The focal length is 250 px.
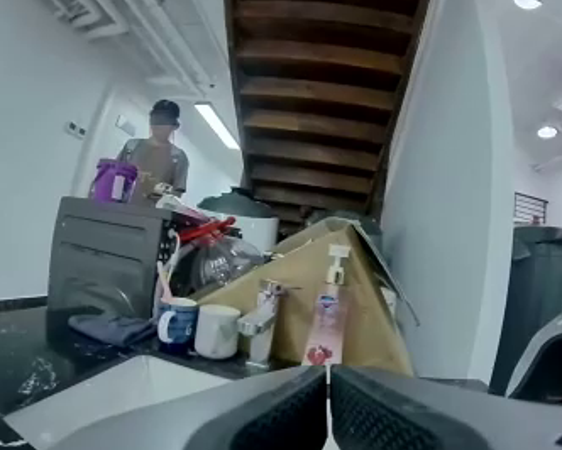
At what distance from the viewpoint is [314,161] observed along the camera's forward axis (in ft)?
7.091

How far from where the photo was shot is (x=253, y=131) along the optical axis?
2167mm

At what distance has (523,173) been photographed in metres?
3.797

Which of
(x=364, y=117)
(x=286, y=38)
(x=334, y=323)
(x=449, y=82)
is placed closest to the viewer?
(x=334, y=323)

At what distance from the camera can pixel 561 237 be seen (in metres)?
0.590

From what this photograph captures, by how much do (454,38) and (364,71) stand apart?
0.634m

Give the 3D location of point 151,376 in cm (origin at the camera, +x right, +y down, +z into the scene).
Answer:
(-26.0, 28.5, 43.3)

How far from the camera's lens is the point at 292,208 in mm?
2596

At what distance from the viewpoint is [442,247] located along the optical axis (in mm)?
973

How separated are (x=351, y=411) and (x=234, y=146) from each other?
3861mm

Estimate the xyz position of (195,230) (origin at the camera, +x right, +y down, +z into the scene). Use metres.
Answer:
(-0.263, 0.016, 0.786)

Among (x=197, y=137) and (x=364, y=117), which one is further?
(x=197, y=137)

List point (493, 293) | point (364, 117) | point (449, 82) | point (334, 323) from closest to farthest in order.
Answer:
point (334, 323) < point (493, 293) < point (449, 82) < point (364, 117)

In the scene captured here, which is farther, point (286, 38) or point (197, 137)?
point (197, 137)

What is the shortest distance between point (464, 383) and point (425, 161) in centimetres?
130.8

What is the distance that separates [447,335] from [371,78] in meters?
1.669

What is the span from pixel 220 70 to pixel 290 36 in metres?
1.119

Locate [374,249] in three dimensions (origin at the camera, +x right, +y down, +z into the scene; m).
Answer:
(0.173, 0.045, 0.448)

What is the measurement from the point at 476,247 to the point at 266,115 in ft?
5.902

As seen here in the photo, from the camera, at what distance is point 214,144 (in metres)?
3.773

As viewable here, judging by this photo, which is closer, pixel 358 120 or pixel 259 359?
pixel 259 359

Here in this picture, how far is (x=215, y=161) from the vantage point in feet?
12.843

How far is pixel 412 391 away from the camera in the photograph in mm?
70
